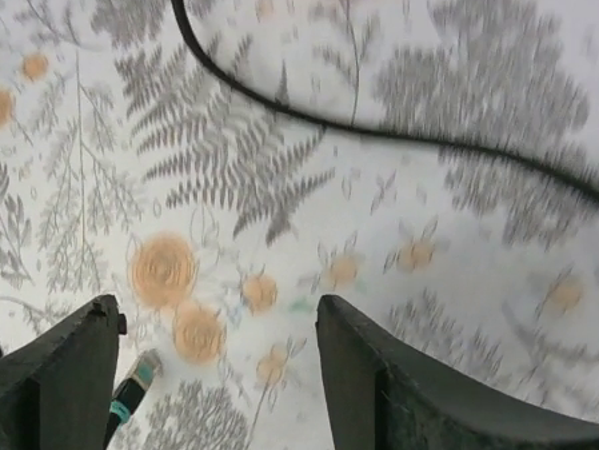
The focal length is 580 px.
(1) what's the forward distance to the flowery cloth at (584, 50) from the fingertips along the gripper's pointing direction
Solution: It's 0.149 m.
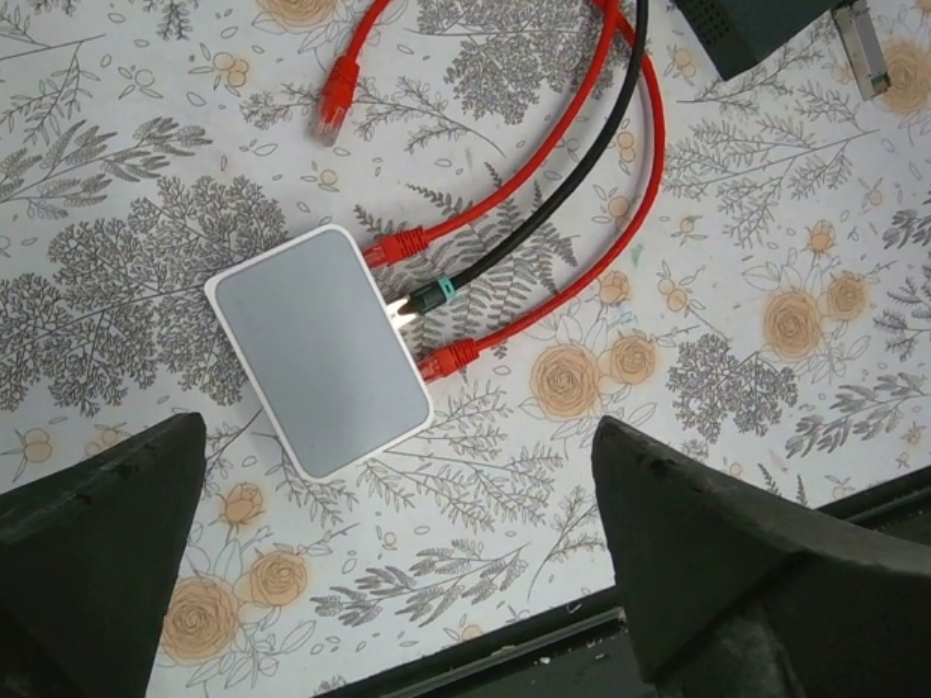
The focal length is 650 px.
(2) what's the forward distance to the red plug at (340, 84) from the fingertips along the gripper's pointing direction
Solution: It's 0.205 m.
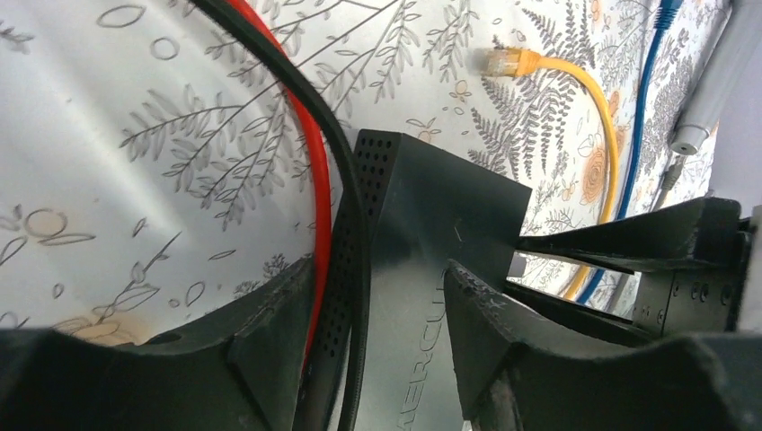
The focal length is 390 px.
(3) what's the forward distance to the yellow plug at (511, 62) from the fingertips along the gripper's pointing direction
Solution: It's 0.108 m.
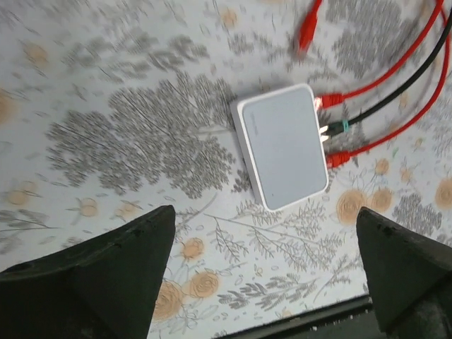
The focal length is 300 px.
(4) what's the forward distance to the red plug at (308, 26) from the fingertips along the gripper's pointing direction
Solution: It's 0.197 m.
